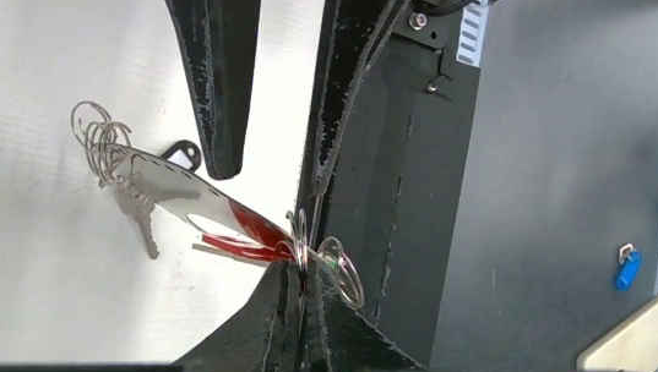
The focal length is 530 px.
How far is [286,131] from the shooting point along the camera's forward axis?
391 mm

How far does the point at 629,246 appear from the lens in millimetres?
613

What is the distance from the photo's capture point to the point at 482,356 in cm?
50.4

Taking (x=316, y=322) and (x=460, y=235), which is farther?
(x=460, y=235)

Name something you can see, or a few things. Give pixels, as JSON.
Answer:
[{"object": "thin wire keyring", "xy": [341, 273]}, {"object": "silver blade", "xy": [167, 186]}, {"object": "red key", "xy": [256, 236]}]

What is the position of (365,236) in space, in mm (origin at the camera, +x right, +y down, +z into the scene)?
(29, 41, 431)

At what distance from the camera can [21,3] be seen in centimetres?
30.4

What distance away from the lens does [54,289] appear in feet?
1.041

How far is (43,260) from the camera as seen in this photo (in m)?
0.314

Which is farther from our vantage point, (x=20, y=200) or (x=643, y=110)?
(x=643, y=110)

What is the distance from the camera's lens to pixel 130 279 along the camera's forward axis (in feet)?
1.114

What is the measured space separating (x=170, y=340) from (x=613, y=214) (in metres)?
0.492

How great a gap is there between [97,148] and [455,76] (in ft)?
0.978

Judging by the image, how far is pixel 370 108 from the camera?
0.427 m

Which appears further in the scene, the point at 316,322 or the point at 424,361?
the point at 424,361

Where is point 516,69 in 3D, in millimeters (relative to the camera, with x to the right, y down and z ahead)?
(175, -109, 508)

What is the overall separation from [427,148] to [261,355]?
1.286 feet

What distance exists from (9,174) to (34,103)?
0.146ft
